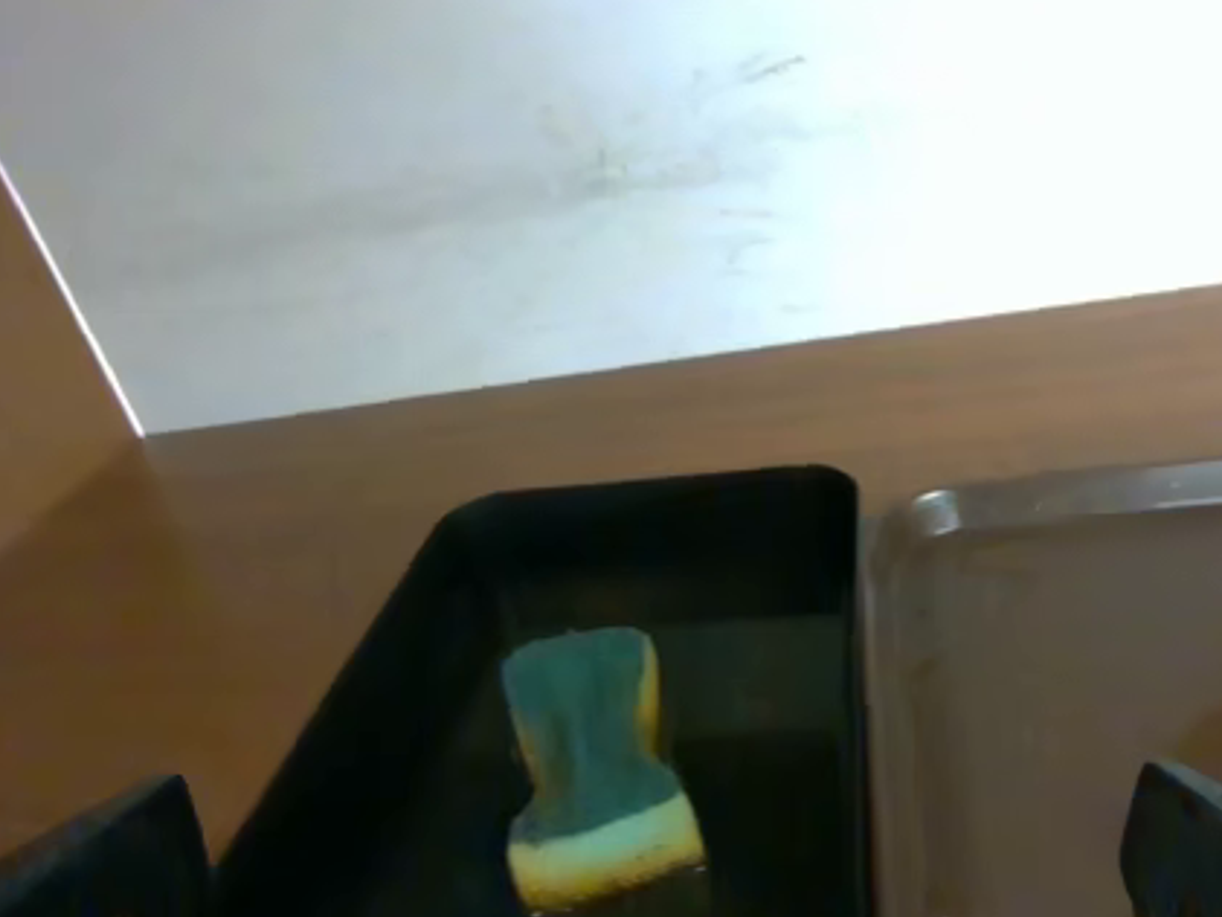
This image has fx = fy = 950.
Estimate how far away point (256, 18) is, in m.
0.57
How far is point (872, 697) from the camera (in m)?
0.33
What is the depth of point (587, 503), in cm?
42.7
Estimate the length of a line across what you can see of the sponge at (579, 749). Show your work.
True size ≈ 9.1 cm
Opposite edges: (552, 640), (615, 891)
Apparent size = √((615 - 552)² + (891 - 640)²) = 259 px
